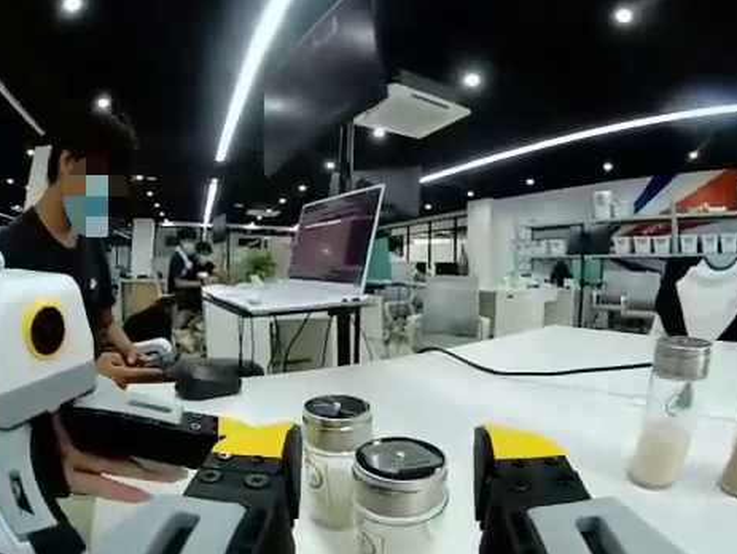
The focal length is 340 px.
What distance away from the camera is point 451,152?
4.610m

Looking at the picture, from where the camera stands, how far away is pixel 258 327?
1802mm

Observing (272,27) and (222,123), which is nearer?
(272,27)

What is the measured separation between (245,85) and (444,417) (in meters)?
3.084

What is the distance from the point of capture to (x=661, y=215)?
333.2 cm

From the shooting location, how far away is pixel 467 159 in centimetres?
450.4

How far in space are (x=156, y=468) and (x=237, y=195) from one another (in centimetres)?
589.5

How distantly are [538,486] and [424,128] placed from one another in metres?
3.734

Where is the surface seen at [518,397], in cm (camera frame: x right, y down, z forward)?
(21.1, 17.2, 42.3)

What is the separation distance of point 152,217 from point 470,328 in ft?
19.422

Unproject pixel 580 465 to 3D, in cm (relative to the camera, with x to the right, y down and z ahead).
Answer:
(19.0, 17.4, 22.6)

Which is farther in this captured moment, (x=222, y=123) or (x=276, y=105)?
(x=222, y=123)

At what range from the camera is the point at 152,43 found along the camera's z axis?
1.994 m

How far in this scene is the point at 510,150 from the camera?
151.98 inches

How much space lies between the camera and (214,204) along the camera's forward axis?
5456 millimetres

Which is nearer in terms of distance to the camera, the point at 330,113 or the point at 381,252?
the point at 330,113

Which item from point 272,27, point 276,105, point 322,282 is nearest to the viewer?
point 322,282

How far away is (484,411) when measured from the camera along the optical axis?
38.4 centimetres

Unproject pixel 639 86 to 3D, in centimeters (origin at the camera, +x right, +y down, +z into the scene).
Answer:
(274.9, -198.5, 218.5)

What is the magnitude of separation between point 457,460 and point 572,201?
5483 millimetres

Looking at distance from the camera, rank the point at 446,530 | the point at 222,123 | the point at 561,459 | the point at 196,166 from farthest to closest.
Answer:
the point at 196,166, the point at 222,123, the point at 446,530, the point at 561,459

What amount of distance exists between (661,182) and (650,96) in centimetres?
186.1

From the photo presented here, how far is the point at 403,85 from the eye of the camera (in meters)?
2.593
